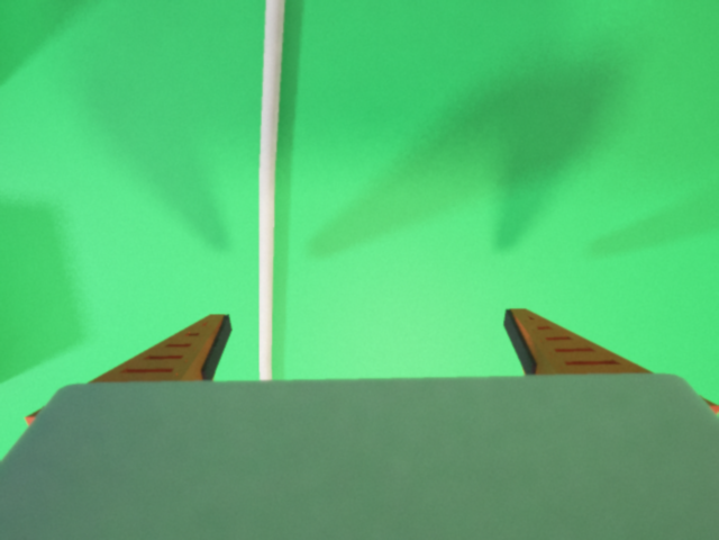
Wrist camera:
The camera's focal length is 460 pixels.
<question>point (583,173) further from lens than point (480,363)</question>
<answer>no</answer>
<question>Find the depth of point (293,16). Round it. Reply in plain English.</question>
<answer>The picture puts point (293,16) at a depth of 4 inches.</answer>
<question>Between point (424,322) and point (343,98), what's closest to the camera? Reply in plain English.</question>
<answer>Between point (424,322) and point (343,98), the lens is nearest to point (343,98).</answer>
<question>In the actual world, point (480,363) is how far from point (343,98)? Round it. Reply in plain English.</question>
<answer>The direct distance between point (480,363) and point (343,98) works out to 4 inches.</answer>
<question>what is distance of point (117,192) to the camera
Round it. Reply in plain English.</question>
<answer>The range from the camera to point (117,192) is 5 inches.</answer>
